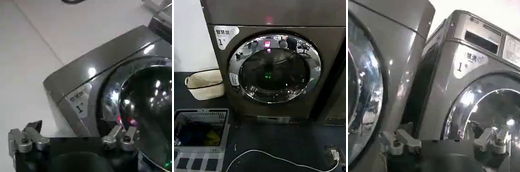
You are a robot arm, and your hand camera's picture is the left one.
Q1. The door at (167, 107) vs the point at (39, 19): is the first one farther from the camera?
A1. Nope.

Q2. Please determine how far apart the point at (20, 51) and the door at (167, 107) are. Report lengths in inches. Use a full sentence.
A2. The distance from the point at (20, 51) to the door at (167, 107) is 69.0 in.

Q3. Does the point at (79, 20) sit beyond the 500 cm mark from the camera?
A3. Nope.

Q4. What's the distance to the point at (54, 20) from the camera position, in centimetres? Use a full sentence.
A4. Measured from the camera, the point at (54, 20) is 222.4 cm away.

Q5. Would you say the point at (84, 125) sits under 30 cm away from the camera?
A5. Nope.

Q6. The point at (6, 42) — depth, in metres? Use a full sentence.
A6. From the viewpoint of this photo, the point at (6, 42) is 1.954 m away.

